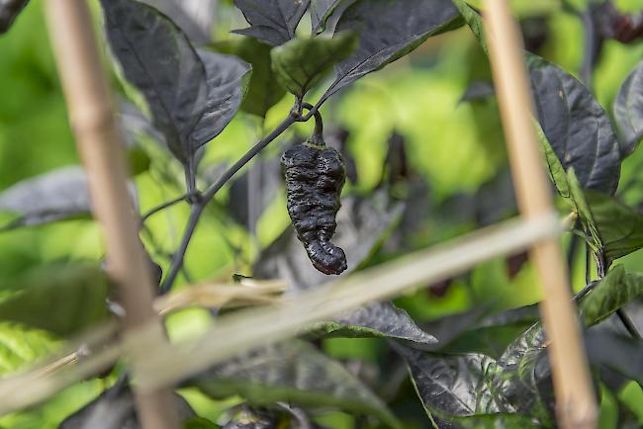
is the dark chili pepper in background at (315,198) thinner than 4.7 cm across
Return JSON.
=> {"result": true}
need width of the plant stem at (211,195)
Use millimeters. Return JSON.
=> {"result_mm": 3}
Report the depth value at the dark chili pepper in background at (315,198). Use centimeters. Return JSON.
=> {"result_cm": 42.8}
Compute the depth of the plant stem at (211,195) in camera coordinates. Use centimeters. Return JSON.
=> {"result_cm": 44.6}
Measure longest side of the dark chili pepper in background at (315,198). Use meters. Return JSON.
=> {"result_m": 0.060}
